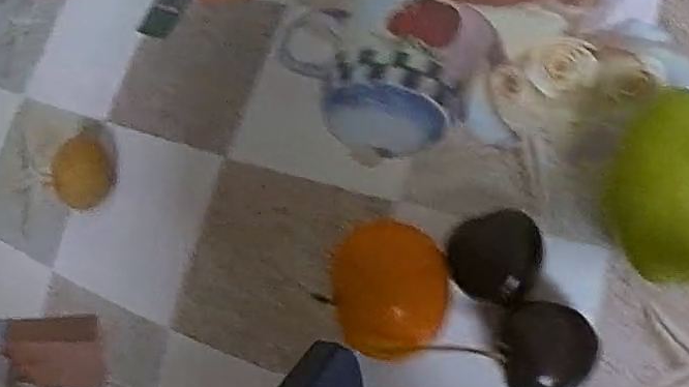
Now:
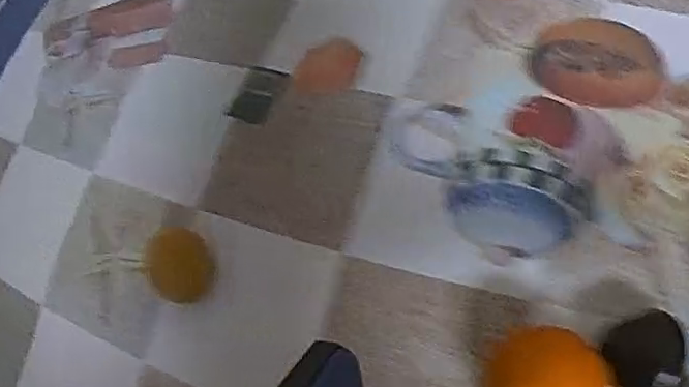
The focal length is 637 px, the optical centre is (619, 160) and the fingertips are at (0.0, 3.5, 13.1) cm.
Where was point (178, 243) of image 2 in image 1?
[83, 153]
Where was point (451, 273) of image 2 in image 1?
[320, 173]
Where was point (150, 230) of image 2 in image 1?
[63, 144]
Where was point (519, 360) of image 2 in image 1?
[360, 255]
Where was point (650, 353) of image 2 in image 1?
[500, 255]
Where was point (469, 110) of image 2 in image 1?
[353, 13]
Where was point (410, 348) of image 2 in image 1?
[275, 248]
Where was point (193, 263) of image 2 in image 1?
[95, 171]
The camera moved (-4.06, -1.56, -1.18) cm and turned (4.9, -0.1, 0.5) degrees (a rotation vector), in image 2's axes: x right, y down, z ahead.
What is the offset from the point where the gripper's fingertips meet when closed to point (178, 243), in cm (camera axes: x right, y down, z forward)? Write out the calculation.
Match in image 1: (83, 153)
Lens distortion: too large to triangulate
Estimated depth ≈ 17.3 cm
Right of the camera ≈ -14.6 cm
Down from the camera ≈ 2.7 cm
From the fingertips = (right, down, depth) − fingertips = (-14.6, 2.7, 17.3) − (0.0, 3.5, 13.1) = (-14.6, -0.8, 4.2) cm
Between the fingers? no
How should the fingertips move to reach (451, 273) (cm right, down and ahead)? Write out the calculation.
Match in image 1: (320, 173)
Lens distortion: too large to triangulate
Estimated depth ≈ 19.8 cm
Right of the camera ≈ -5.4 cm
Down from the camera ≈ 3.6 cm
From the fingertips = (right, down, depth) − fingertips = (-5.4, 3.6, 19.8) − (0.0, 3.5, 13.1) = (-5.4, 0.1, 6.7) cm
Between the fingers? no
